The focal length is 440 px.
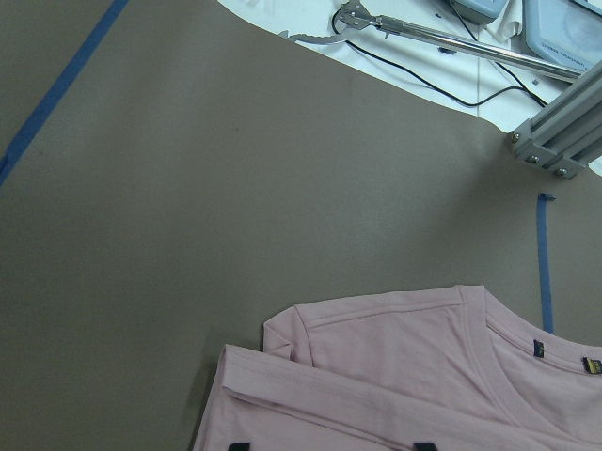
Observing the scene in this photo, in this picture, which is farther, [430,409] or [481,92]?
[481,92]

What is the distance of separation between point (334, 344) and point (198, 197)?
0.13 meters

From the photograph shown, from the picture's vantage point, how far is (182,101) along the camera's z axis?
12.82 inches

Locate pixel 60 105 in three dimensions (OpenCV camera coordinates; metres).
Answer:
(-0.161, -0.082, 0.293)

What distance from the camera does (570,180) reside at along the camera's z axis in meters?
0.43

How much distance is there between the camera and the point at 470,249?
0.35 meters

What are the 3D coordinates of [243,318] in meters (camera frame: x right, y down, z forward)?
(-0.036, 0.056, 0.271)

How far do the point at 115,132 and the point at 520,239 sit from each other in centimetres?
33.3

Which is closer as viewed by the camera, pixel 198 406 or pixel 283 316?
pixel 198 406

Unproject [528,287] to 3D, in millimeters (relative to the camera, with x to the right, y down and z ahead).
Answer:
(184, 48, 355)

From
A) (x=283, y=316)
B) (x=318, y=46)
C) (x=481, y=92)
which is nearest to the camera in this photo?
(x=283, y=316)

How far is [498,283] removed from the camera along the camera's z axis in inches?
13.65

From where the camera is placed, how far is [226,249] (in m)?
0.29

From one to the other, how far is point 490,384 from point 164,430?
8.55 inches

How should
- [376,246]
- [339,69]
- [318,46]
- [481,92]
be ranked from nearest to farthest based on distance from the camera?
1. [376,246]
2. [339,69]
3. [318,46]
4. [481,92]

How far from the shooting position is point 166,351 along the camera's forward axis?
249 millimetres

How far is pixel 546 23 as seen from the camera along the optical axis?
71.7 cm

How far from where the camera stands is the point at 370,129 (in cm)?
37.5

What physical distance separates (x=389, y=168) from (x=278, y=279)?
0.466 ft

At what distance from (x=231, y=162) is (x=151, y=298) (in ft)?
0.37

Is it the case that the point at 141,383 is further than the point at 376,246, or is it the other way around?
the point at 376,246

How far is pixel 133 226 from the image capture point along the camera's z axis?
10.77 inches

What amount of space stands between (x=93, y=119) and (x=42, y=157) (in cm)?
4.3
